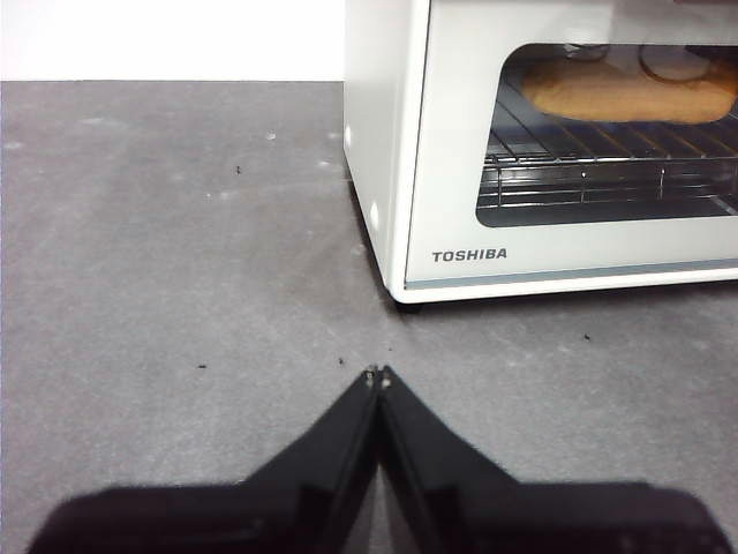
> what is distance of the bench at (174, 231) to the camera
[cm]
That's 37.6 centimeters.
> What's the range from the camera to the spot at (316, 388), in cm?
Somewhere near 26.4 centimeters.
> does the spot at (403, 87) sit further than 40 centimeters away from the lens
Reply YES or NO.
NO.
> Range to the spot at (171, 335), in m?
0.290 meters, roughly.
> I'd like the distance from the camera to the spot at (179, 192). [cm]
It's 42.4 centimeters away.
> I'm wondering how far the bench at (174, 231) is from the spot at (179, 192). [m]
Somewhere around 0.061 meters.
